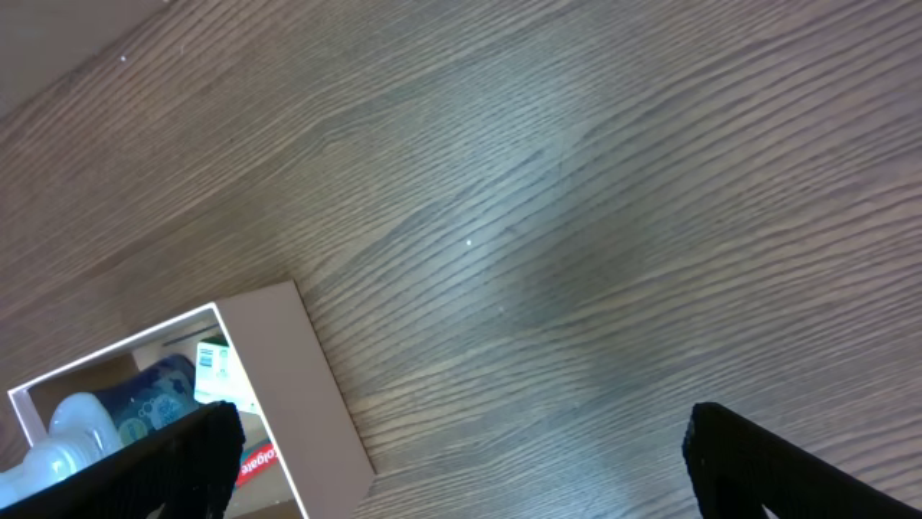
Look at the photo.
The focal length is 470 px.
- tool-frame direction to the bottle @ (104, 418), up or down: down
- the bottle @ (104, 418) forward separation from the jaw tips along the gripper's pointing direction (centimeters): 18
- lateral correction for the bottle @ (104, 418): left
